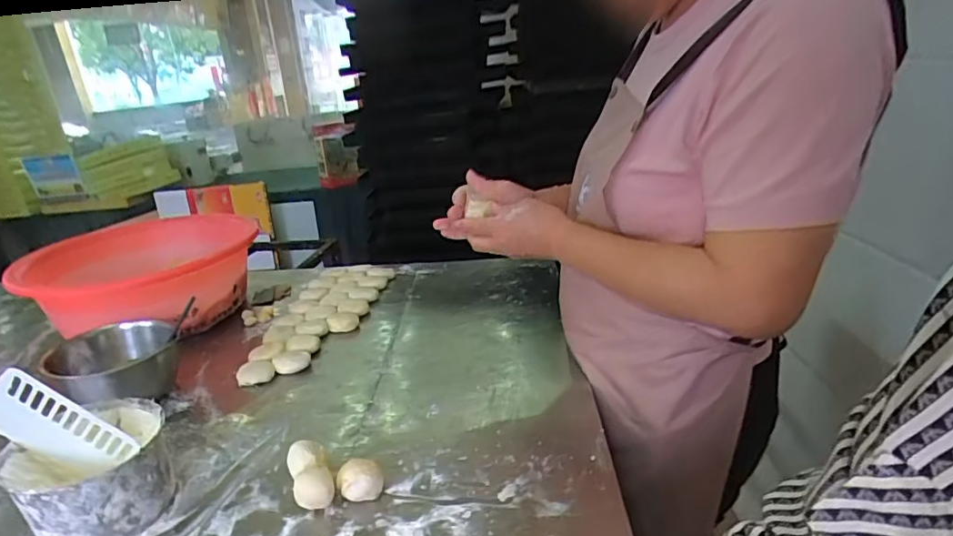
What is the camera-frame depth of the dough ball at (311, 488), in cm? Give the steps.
Edges: (313, 466), (313, 510)
Physical size across the view: about 4.6 cm
Size in the image = 510 - 466 = 44 px
Focal length: about 540 px
Depth = focal length * physical size / size in the image = 540 * 4.6 / 44 = 56.5 cm
